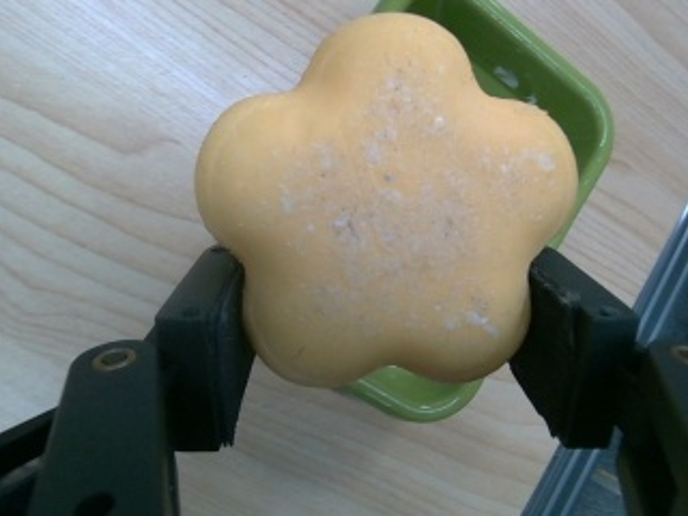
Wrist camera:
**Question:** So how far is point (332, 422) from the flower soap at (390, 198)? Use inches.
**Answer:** 5.2 inches

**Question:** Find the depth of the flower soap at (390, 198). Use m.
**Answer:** 0.069 metres

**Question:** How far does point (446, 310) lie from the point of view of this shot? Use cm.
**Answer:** 7.4 centimetres

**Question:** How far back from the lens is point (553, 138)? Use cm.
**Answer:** 7.2 centimetres

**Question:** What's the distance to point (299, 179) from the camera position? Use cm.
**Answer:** 6.8 centimetres

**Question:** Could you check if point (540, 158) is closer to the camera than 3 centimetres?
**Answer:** Nope

